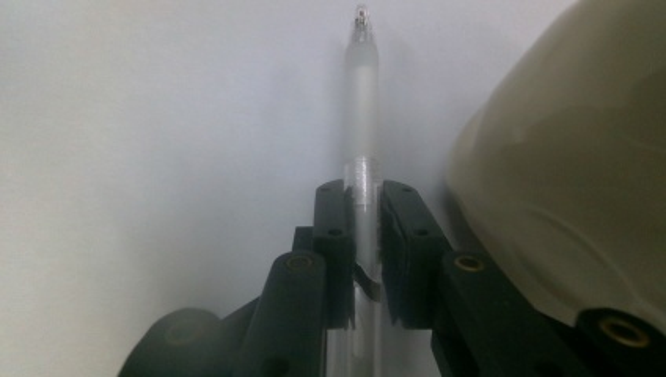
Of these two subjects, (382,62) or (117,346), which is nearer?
(117,346)

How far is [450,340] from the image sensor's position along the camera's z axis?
67mm

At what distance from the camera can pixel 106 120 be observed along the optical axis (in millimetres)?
134

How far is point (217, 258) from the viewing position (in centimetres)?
12.0

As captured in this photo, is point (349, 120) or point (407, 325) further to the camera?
point (349, 120)

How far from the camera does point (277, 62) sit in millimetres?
138

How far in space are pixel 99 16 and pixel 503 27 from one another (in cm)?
17.0

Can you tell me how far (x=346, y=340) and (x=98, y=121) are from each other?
4.94 inches

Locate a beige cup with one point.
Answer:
(566, 172)

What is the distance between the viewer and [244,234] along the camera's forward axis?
122 millimetres

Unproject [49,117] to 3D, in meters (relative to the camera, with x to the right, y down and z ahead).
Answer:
(-0.113, -0.028, 0.135)

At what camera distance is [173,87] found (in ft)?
0.45

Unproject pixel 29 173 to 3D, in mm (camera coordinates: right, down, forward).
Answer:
(-116, -6, 130)

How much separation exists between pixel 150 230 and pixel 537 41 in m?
0.17

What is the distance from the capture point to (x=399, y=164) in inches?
4.98

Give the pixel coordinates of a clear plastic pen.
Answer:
[362, 95]

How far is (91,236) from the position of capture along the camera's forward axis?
12.3 cm

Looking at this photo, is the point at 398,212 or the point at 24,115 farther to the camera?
the point at 24,115

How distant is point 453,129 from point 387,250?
65mm
